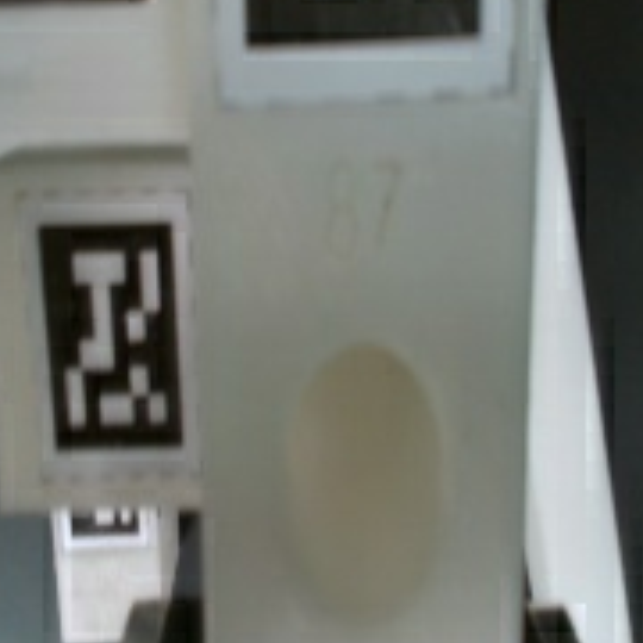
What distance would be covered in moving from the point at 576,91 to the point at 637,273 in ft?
0.129

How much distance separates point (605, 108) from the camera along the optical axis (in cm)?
17.6

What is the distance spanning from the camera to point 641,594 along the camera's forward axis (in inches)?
7.91

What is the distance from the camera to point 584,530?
16.8 cm

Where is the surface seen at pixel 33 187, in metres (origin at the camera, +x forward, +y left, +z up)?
(0.079, 0.040, 0.011)

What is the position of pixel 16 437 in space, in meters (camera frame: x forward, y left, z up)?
(0.087, 0.048, -0.010)

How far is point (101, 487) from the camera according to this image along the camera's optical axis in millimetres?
89

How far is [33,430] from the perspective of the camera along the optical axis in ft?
0.286

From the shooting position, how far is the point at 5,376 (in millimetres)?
85

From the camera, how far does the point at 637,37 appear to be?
6.82 inches

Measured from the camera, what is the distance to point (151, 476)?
0.089 metres

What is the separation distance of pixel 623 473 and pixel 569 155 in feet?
0.214

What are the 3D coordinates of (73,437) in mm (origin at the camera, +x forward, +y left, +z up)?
(88, 39, -10)

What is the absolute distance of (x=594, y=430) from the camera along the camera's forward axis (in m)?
0.164

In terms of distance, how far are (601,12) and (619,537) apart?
9.9cm
